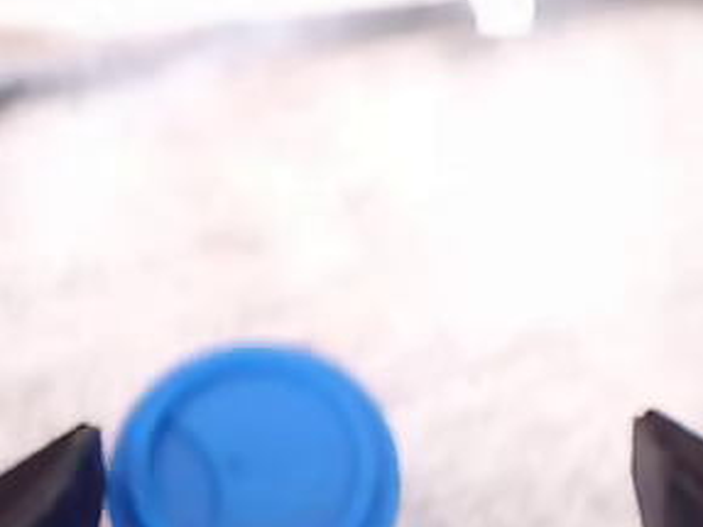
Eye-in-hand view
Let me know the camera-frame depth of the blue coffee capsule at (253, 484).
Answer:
About 14.1 cm from the camera.
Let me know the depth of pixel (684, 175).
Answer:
About 22.0 cm from the camera.
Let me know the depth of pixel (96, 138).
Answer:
About 21.3 cm from the camera.
